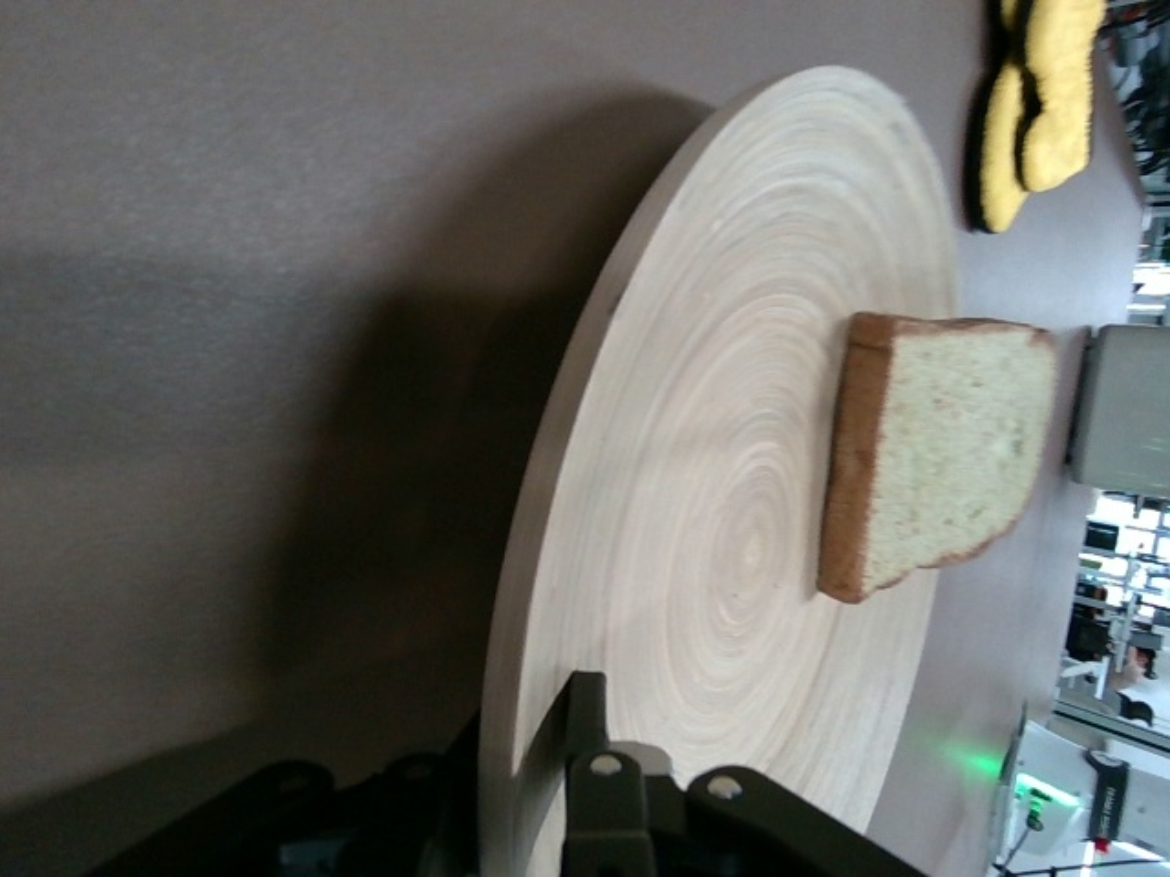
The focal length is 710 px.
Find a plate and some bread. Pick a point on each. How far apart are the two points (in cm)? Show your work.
Plate: pixel (732, 459), depth ~ 22.3 cm
Bread: pixel (942, 448), depth ~ 29.0 cm
Gap across the image ~ 10.0 cm
Depth gap = 29.0 - 22.3 = 6.7 cm
Total distance = sqrt(gap across the image**2 + depth gap**2) = sqrt(10.0**2 + 6.7**2) = 12.0 cm
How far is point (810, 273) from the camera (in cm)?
23.0
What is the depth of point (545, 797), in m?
0.131
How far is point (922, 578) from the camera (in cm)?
34.0
